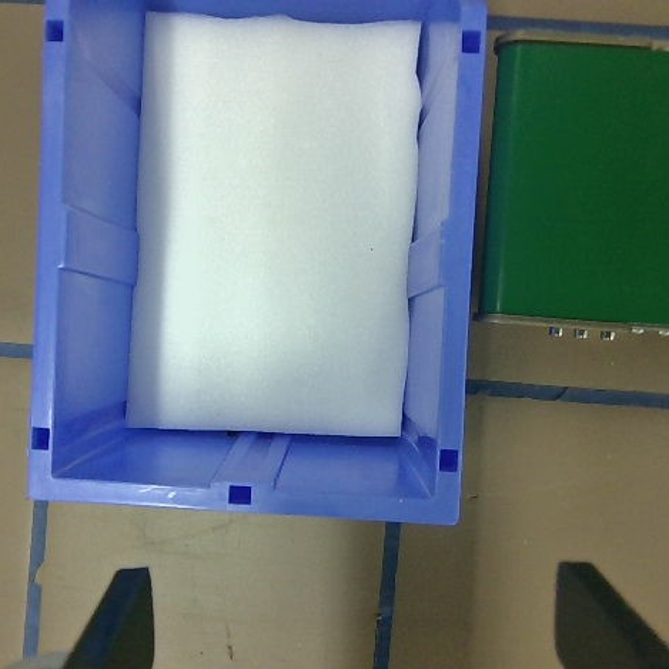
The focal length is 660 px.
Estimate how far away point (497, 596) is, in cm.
43.6
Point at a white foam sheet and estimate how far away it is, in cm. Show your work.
Position in the image: (273, 230)
Opposite edges: (139, 217), (411, 231)
Span in the image = √((411 - 139)² + (231 - 217)²) = 272 px
Physical span ≈ 16.7 cm
Depth = focal length × physical span / span in the image = 660 × 16.7 / 272 = 40.5 cm
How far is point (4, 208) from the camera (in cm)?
44.4
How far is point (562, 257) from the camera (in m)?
0.361
